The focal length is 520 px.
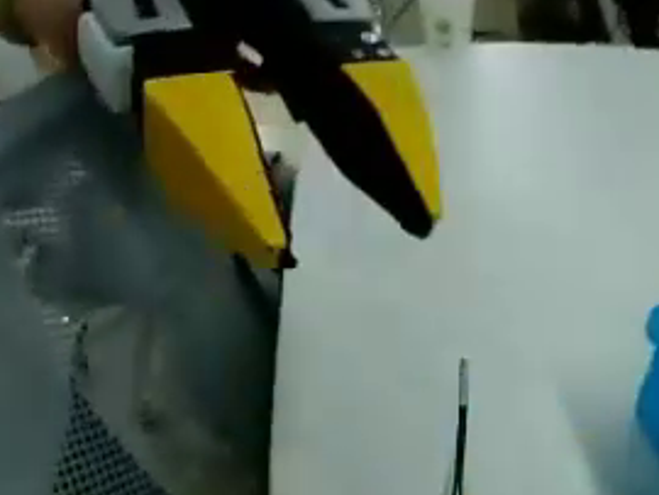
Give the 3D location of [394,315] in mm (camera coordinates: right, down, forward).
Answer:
(31, 34, 250)

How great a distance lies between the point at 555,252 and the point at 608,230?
4.5 centimetres

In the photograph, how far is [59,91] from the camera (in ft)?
0.62

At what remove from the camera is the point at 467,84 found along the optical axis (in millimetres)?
519

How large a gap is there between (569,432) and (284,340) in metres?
0.14

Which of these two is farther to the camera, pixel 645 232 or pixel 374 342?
pixel 645 232

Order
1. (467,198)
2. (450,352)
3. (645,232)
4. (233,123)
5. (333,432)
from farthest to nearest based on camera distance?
1. (467,198)
2. (645,232)
3. (450,352)
4. (333,432)
5. (233,123)

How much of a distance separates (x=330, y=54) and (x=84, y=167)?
124 mm

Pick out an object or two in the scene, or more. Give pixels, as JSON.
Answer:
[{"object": "tweezers", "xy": [460, 437]}]

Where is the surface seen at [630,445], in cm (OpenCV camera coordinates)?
(11.6, 7.9, 16.7)

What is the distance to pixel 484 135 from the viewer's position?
40.6cm

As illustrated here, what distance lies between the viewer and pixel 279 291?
0.28m

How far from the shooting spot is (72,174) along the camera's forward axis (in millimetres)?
189

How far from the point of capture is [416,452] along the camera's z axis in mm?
186

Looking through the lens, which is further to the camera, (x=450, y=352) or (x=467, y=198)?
(x=467, y=198)

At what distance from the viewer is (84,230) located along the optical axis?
188 millimetres

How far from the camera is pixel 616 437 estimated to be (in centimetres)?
17.1

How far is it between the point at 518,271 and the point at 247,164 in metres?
0.20
